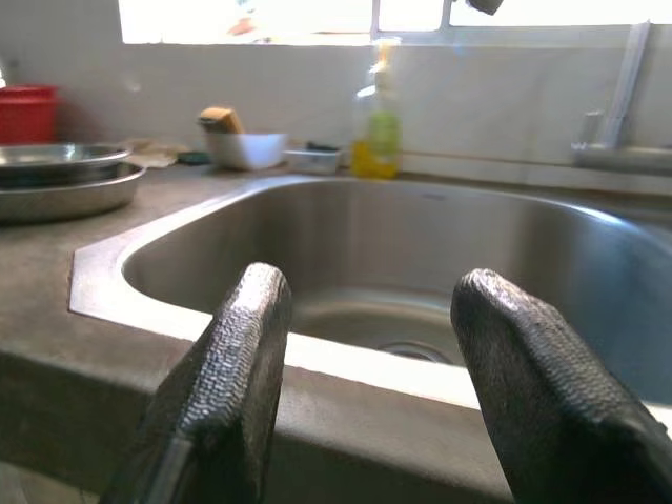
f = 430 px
(1) Estimate how far from the lens the surface at (348, 276) is. Use cm. Tell me briefly.
Solution: Roughly 63.9 cm.
(2) Estimate how far from the lens the surface at (423, 19) is. Use cm. Tell me briefly.
Solution: Roughly 66.6 cm.
(3) Estimate how far from the lens the surface at (486, 83) is. Use cm. Tell me briefly.
Solution: Roughly 58.7 cm.
(4) Estimate how far from the lens the surface at (224, 316) is. Use cm. Tell me briefly.
Solution: Roughly 7.3 cm.
